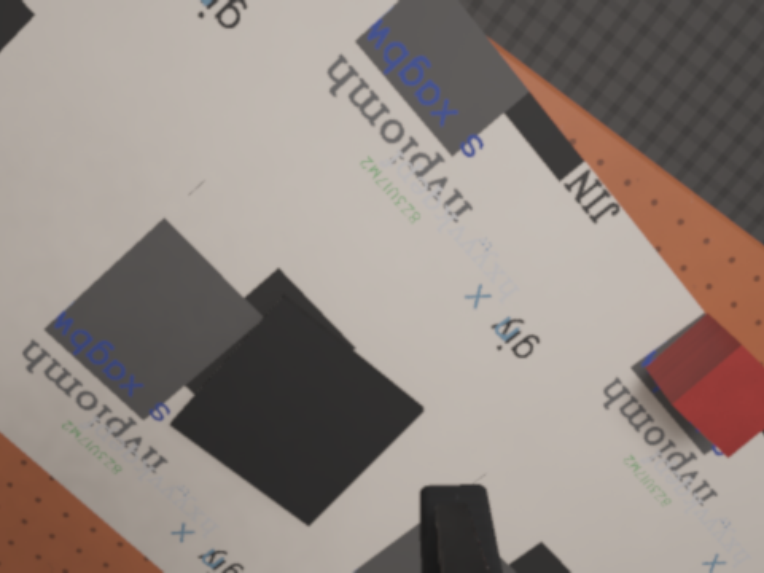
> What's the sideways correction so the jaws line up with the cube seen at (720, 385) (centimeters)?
17.2 cm right
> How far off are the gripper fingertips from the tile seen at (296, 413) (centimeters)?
24.5 cm
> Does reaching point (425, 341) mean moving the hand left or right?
Right
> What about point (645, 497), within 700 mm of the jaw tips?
Yes
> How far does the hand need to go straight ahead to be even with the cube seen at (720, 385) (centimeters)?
18.6 cm
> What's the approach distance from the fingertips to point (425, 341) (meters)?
0.226 m
